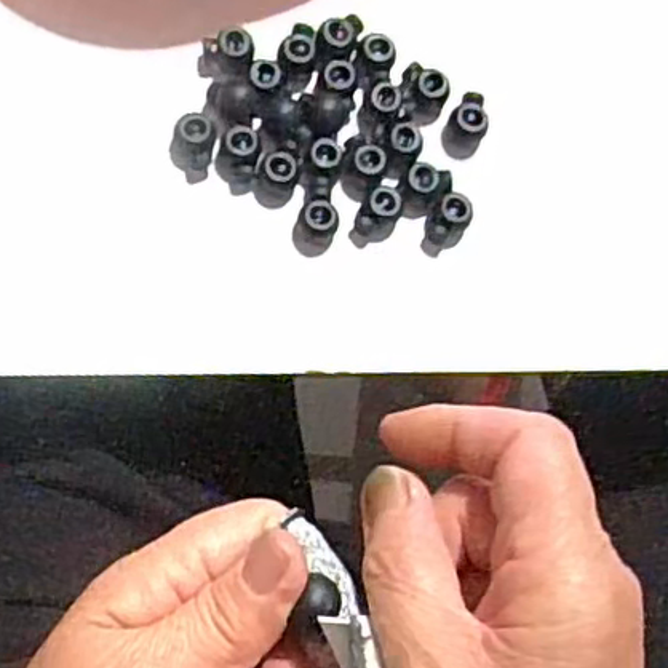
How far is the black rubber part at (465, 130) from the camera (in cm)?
35.0
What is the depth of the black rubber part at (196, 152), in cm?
33.8
